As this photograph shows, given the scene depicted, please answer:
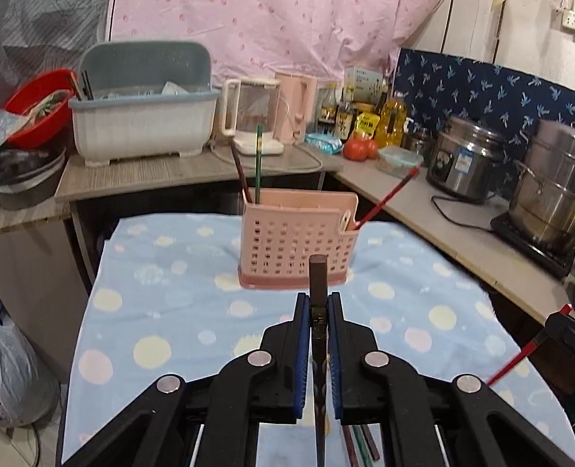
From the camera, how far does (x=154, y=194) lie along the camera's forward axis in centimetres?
67.4

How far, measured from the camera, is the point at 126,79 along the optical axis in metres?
0.72

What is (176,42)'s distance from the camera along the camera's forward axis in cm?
65.8

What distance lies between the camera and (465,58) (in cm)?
92.0

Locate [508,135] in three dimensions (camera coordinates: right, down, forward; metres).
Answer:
(0.838, -0.378, 0.867)

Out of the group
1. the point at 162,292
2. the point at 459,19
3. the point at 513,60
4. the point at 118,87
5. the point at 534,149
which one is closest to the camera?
the point at 162,292

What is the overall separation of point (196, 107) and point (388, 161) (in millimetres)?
629

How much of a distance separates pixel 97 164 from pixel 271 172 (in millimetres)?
468

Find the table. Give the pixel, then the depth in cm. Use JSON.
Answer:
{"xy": [163, 296], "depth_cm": 41.9}

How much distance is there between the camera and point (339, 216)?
0.43m

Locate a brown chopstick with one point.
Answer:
[318,291]

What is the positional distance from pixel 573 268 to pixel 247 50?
130.7 cm

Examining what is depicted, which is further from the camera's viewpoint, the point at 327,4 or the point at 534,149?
the point at 327,4

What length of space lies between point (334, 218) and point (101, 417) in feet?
1.34

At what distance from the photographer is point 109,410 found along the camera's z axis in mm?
247

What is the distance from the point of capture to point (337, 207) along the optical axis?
0.49 m

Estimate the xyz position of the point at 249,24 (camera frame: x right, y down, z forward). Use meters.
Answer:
(-0.151, -0.714, 0.838)

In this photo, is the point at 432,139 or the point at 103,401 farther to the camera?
the point at 432,139

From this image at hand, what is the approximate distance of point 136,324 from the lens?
1.193ft
